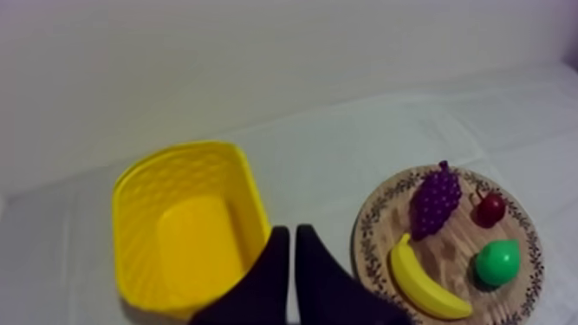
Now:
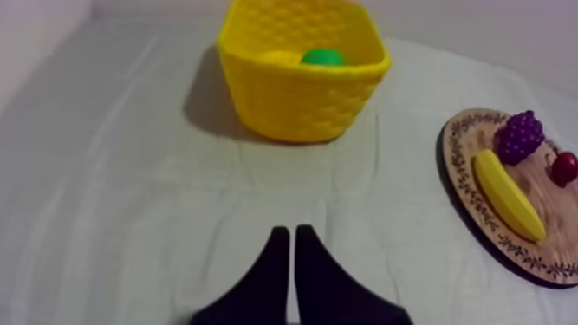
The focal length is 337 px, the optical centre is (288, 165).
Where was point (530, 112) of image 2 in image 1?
[444, 163]
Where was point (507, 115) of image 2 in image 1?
[421, 171]
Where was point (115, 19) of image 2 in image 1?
[25, 196]
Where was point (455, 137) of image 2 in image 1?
[366, 238]
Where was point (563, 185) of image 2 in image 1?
[492, 225]
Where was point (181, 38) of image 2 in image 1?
[89, 210]
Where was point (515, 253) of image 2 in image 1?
out of view
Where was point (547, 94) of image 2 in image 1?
[462, 96]
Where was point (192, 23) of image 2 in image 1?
[92, 183]
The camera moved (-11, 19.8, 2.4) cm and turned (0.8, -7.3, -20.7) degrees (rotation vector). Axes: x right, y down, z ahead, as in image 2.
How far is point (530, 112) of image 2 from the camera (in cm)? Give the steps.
In image 1: (444, 163)
Lens distortion: too large to triangulate
Estimated depth: about 44.7 cm
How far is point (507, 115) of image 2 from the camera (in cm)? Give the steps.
In image 1: (421, 171)
Lens distortion: too large to triangulate
Estimated depth: about 50.4 cm
